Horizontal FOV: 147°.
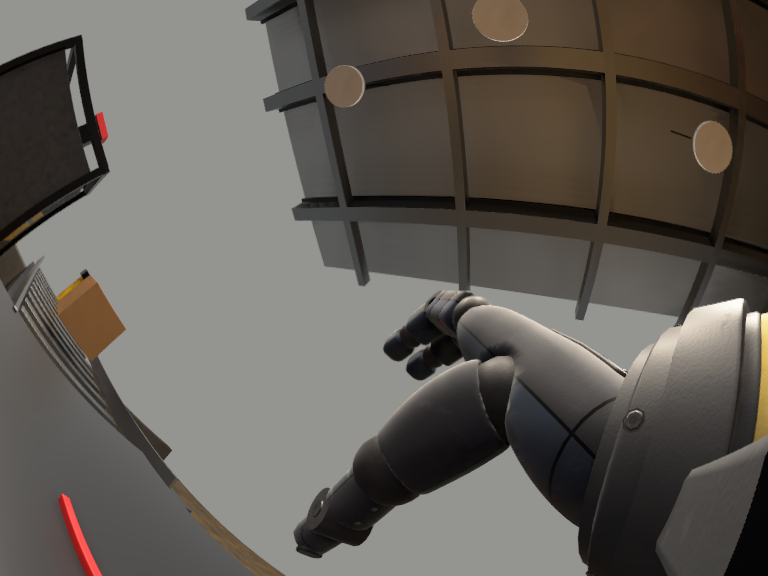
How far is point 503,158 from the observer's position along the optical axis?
375.0 centimetres

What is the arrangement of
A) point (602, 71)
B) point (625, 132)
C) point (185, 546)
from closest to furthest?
point (185, 546)
point (602, 71)
point (625, 132)

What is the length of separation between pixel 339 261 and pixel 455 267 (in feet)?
8.42

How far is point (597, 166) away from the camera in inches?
123.12

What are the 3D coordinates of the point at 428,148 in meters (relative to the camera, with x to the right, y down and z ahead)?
(0.675, -2.115, 4.173)

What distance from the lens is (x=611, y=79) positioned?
6.836 ft

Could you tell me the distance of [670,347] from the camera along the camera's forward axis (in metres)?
0.03

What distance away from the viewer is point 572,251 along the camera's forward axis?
4.00 m

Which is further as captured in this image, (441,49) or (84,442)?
(441,49)

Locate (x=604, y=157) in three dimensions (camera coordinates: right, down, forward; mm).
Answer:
(2651, -1569, 2675)

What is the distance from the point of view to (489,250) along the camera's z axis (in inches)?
185.20

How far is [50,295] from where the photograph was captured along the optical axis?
1.18m

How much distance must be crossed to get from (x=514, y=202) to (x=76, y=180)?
15.653 feet

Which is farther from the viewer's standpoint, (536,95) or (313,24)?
(313,24)

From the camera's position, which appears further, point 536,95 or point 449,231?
point 449,231

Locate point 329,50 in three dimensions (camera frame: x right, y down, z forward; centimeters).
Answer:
(-88.8, -386.9, 375.1)

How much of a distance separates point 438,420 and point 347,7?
17.694 feet

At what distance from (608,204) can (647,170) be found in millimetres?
959

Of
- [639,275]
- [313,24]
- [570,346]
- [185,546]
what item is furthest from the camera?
[639,275]

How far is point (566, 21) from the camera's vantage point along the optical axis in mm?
2172

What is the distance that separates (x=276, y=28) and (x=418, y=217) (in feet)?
14.64

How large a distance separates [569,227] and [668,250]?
157.6cm

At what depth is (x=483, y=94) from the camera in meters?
3.33
